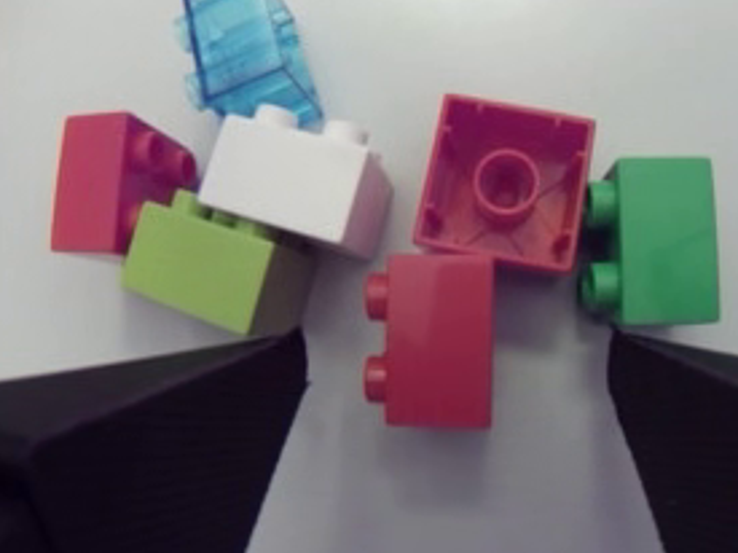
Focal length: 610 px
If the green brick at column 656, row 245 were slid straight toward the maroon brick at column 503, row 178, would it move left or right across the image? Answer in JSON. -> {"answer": "left"}
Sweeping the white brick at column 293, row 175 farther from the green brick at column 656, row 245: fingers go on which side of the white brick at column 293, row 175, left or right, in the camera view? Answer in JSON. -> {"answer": "right"}
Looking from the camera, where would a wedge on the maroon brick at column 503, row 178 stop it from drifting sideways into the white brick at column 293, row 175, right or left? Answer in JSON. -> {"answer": "left"}
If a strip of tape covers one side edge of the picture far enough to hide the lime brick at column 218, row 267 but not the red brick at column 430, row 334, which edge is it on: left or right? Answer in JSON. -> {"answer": "left"}
